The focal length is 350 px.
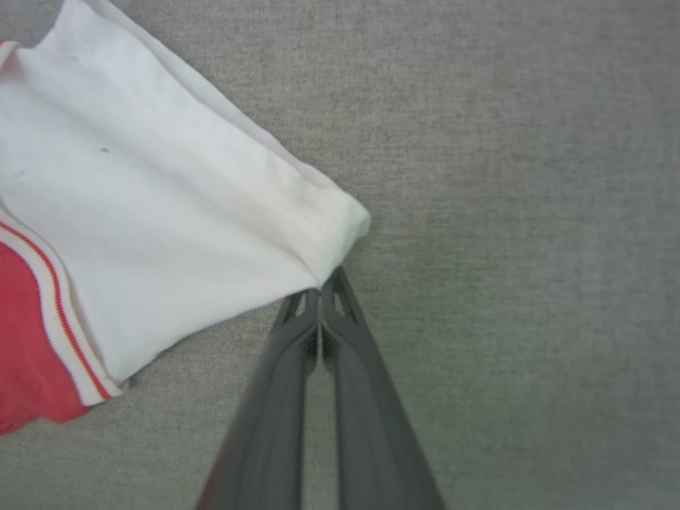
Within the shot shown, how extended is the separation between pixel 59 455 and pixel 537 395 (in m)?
0.182

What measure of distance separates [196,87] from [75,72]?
0.159ft

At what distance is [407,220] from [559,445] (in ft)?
0.300

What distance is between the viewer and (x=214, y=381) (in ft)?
0.406

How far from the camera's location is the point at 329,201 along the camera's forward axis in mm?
117

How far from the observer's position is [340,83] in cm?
12.4

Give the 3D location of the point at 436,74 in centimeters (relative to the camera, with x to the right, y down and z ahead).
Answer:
(3.4, -6.4, 12.4)

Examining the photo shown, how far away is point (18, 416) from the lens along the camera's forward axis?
0.121 metres

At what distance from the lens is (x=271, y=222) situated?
0.117 m

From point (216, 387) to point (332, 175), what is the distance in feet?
0.288

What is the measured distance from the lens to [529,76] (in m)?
0.123

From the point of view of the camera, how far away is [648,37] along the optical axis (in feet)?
0.405

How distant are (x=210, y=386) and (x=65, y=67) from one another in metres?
0.134

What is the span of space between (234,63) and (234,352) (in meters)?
0.107

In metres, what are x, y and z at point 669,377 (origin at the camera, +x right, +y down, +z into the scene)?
(0.108, 0.041, 0.116)

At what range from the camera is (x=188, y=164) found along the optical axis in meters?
0.121

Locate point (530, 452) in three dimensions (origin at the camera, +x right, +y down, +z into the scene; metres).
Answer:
(0.064, 0.067, 0.119)

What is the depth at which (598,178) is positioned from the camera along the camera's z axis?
0.392ft
